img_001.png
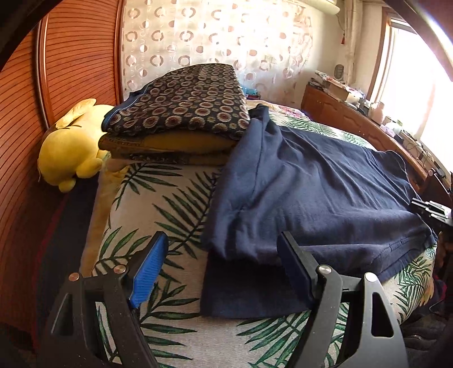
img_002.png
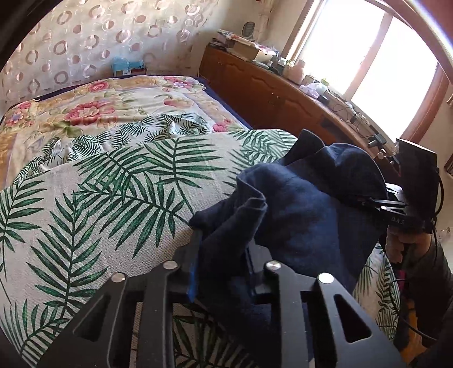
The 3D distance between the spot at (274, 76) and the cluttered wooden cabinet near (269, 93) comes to 15.3 centimetres.
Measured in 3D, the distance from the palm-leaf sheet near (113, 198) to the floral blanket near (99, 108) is 78.7 centimetres.
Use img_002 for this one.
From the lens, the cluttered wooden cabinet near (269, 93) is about 120.3 centimetres away.
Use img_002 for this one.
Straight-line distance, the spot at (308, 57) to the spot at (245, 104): 86.2 centimetres.
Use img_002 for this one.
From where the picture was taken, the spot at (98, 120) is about 54.6 centimetres away.
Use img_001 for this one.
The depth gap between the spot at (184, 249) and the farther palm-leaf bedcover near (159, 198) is 3.6 centimetres.
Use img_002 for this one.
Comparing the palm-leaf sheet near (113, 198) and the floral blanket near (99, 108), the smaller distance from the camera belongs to the palm-leaf sheet.
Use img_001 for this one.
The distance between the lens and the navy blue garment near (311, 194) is 17.8 centimetres.
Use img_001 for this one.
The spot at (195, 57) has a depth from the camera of 150.0 centimetres.
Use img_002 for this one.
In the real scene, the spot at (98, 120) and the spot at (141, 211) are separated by 67.7 centimetres, point to point.
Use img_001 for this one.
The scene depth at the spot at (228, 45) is 144.3 centimetres.
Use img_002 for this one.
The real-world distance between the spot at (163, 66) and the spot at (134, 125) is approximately 136.4 centimetres.
